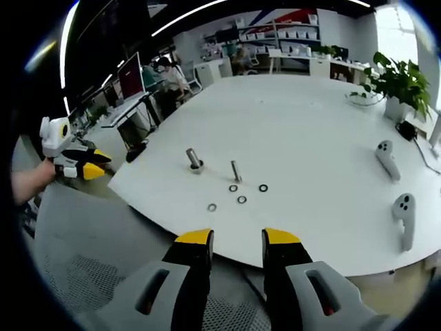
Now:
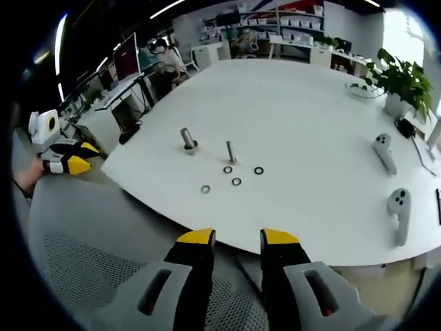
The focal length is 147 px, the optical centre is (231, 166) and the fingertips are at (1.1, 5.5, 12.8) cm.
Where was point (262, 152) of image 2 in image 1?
[265, 169]
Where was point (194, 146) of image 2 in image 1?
[200, 166]
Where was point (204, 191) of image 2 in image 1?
[210, 209]
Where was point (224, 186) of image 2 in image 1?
[230, 204]
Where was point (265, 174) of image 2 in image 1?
[269, 191]
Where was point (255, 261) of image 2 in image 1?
[261, 274]
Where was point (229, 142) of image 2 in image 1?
[234, 161]
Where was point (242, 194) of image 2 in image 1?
[247, 211]
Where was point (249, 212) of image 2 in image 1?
[254, 228]
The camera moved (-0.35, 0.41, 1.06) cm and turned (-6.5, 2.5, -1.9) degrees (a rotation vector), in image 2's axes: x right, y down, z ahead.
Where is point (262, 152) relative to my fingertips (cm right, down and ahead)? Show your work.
In image 1: (265, 169)
Lens distortion: small
Corrected for the turn = (265, 169) rotated by (6.5, -2.5, 1.9) degrees = (259, 153)
Parallax in x = 259 - 262 = -3 px, too small to triangulate
Estimated depth ≈ 31.7 cm
Right of the camera = (x - centre x) · depth / focal length = (262 - 231) · 31.7 / 147 = 6.7 cm
Down from the camera = (y - centre y) · depth / focal length = (152 - 166) · 31.7 / 147 = -3.0 cm
Offset = (right, down, depth) - fingertips = (6.7, -3.0, 31.7) - (1.1, 5.5, 12.8) = (5.6, -8.5, 18.9) cm
Would the fingertips close on that exact spot? no
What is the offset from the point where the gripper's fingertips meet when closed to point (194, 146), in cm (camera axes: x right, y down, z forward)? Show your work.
In image 1: (200, 166)
Lens distortion: small
Corrected for the turn = (200, 166) rotated by (6.5, -2.5, 1.9) degrees = (193, 148)
Parallax in y = 148 - 146 = 2 px, too small to triangulate
Estimated depth ≈ 34.1 cm
Right of the camera ≈ -8.9 cm
Down from the camera ≈ -4.8 cm
Offset = (right, down, depth) - fingertips = (-8.9, -4.8, 34.1) - (1.1, 5.5, 12.8) = (-10.0, -10.3, 21.3) cm
Would the fingertips close on that exact spot? no
